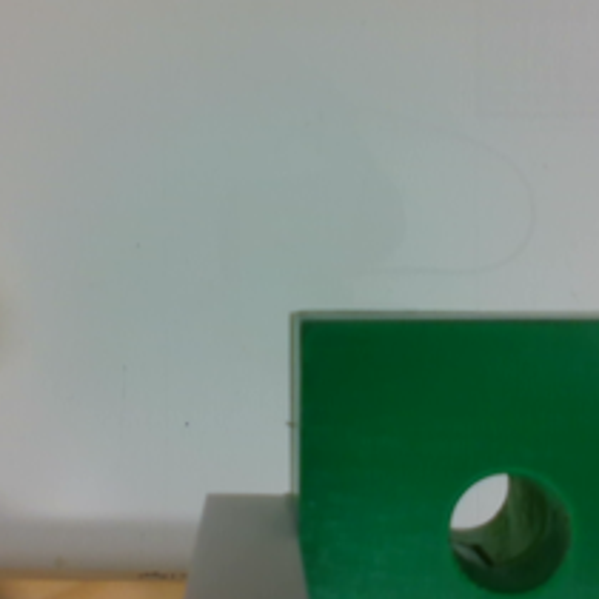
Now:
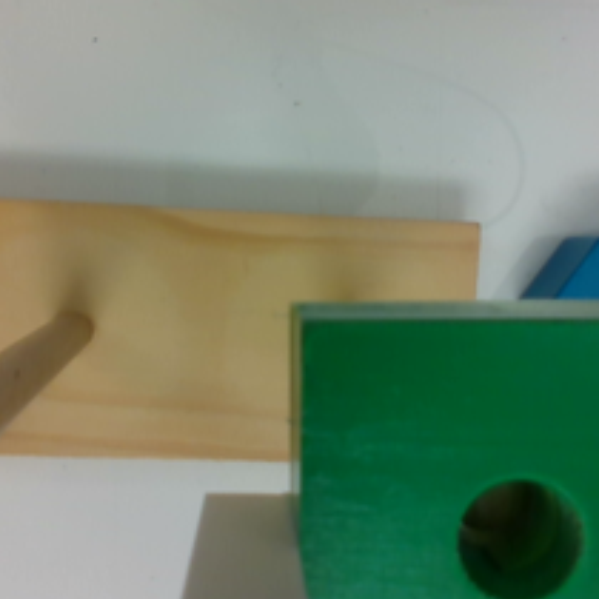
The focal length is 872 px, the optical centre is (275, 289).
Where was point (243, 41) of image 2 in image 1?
hidden
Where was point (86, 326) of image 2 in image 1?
out of view
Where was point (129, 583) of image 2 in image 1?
out of view
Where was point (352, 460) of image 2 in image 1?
moved
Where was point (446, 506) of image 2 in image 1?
moved
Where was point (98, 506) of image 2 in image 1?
out of view
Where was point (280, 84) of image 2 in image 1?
hidden
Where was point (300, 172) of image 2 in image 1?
hidden
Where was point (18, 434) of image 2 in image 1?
out of view
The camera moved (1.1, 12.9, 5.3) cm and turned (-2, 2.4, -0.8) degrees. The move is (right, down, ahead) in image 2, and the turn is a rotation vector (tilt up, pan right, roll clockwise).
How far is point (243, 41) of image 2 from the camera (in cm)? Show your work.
Match in image 1: hidden, so can't triangulate
Estimated depth ≈ 31.0 cm
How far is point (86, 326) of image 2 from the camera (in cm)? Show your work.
Match in image 1: out of view, so can't triangulate
Estimated depth ≈ 28.4 cm
